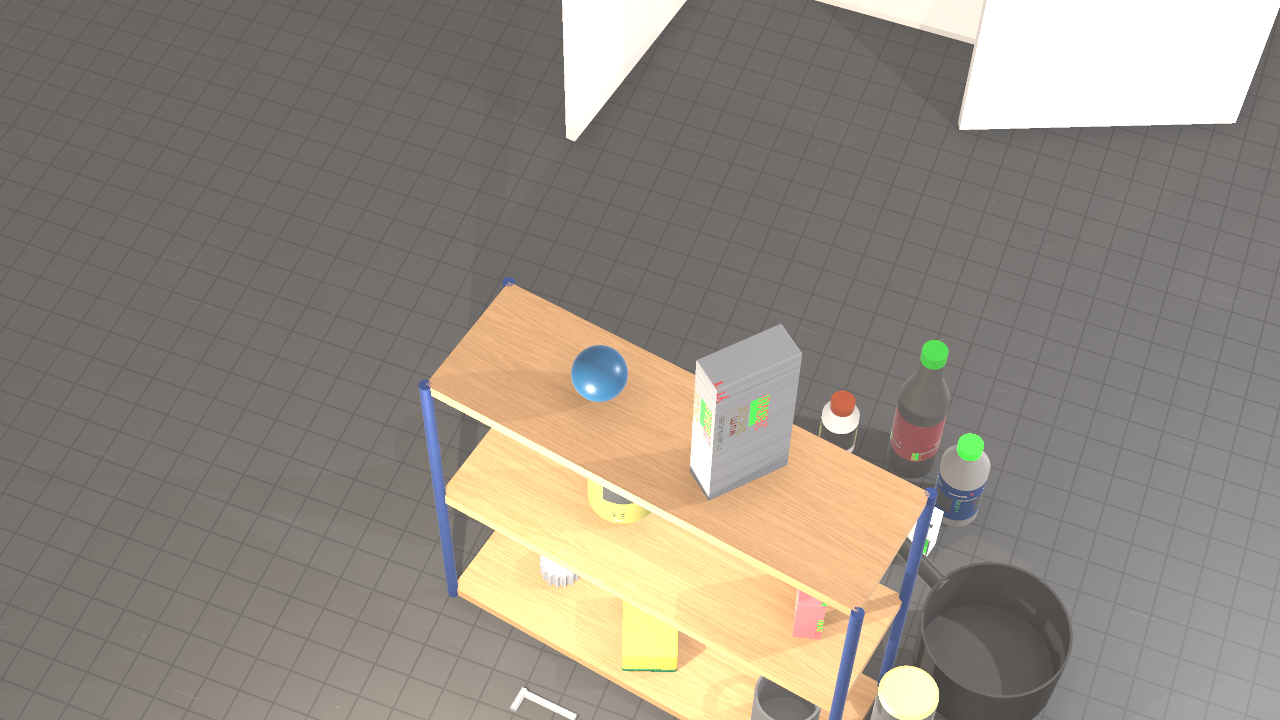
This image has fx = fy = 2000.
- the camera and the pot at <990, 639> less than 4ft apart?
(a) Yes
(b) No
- (b)
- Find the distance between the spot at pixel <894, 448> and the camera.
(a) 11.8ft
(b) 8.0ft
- (b)
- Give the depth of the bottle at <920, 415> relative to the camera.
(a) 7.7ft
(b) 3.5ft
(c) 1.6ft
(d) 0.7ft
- (a)
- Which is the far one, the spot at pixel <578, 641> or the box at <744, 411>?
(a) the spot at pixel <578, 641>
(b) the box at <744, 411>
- (a)
